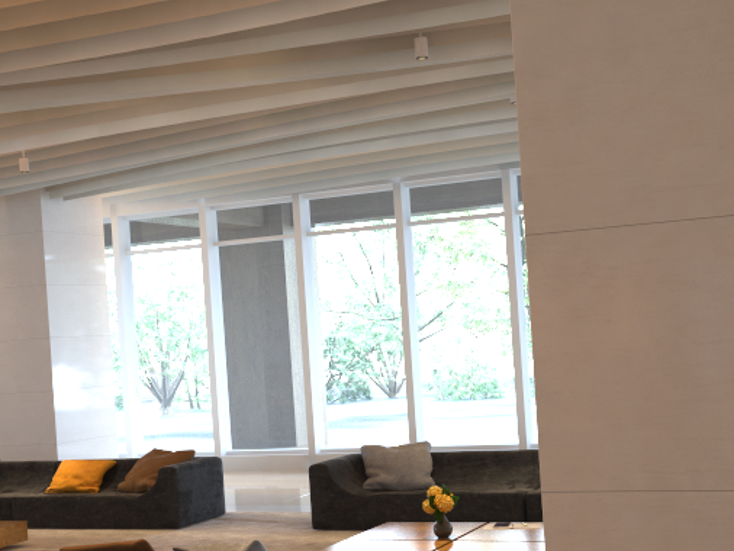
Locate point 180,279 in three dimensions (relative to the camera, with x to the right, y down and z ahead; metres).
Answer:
(-2.51, 0.05, 17.26)

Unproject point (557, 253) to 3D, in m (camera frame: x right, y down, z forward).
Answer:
(0.46, -0.05, 3.12)

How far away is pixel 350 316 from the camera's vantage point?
16.3 m

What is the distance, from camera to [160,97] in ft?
34.2

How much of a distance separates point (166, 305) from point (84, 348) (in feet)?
6.75

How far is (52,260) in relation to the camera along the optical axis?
1505 centimetres

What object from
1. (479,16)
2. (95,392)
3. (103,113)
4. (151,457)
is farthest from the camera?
(95,392)

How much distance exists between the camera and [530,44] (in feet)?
10.4

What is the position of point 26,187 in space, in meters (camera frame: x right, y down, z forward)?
(-3.76, -0.97, 14.13)

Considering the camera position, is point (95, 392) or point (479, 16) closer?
point (479, 16)

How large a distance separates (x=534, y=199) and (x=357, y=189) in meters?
13.1

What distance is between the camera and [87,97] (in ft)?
31.1

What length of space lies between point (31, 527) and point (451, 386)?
224 inches

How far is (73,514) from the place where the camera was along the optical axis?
11.9 metres

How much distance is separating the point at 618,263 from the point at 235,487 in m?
12.1

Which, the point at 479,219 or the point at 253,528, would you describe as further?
the point at 479,219

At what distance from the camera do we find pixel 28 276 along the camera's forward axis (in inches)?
590

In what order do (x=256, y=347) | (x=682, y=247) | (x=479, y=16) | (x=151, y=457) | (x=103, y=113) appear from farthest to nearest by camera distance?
1. (x=256, y=347)
2. (x=151, y=457)
3. (x=103, y=113)
4. (x=479, y=16)
5. (x=682, y=247)

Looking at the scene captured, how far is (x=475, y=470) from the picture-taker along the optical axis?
11084mm

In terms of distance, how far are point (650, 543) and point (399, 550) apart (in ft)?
18.2

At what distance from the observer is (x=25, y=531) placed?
1102cm

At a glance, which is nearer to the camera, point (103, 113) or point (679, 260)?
point (679, 260)

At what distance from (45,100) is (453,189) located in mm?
7132
